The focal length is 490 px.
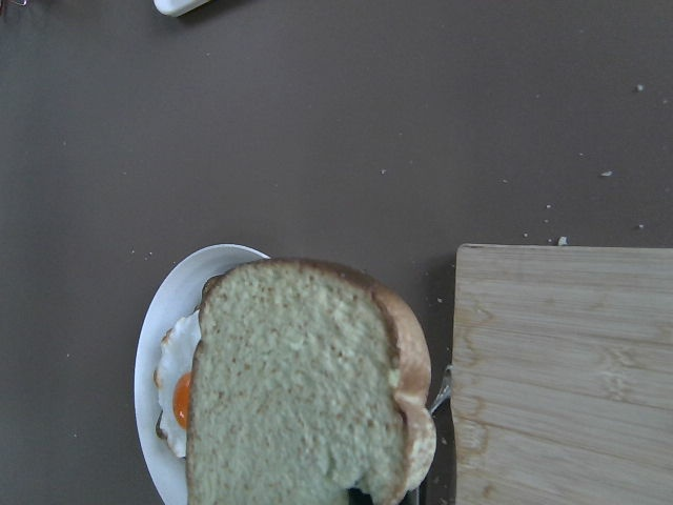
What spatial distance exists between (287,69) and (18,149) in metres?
0.462

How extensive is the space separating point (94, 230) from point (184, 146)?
6.15 inches

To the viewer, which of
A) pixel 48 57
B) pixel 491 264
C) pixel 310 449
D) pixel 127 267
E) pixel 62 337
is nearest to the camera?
pixel 310 449

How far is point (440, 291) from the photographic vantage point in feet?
0.889

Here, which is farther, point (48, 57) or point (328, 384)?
point (48, 57)

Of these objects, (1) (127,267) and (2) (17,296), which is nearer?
(1) (127,267)

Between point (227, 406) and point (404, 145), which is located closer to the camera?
point (227, 406)

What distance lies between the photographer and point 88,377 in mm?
480

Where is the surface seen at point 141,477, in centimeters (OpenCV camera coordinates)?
(-16.9, 19.4, 41.7)

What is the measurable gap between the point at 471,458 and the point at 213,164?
284 millimetres

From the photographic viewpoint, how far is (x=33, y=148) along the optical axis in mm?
596

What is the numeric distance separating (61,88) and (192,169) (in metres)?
0.280

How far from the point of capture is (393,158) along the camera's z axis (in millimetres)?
295

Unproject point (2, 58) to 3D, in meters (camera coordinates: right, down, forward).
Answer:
(-0.473, -0.272, 0.682)

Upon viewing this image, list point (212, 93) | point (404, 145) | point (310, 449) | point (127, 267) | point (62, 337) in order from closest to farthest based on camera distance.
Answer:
1. point (310, 449)
2. point (404, 145)
3. point (212, 93)
4. point (127, 267)
5. point (62, 337)

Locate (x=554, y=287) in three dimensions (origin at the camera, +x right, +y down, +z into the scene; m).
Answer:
(0.098, 0.017, 0.221)

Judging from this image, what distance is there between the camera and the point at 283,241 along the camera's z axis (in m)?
0.343

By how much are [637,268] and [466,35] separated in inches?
6.15

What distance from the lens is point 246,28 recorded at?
0.382 metres

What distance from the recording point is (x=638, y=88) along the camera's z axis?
0.728ft

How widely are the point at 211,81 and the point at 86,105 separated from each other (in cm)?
20.8

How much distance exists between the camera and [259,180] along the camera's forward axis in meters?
0.362

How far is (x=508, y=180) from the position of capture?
9.98 inches
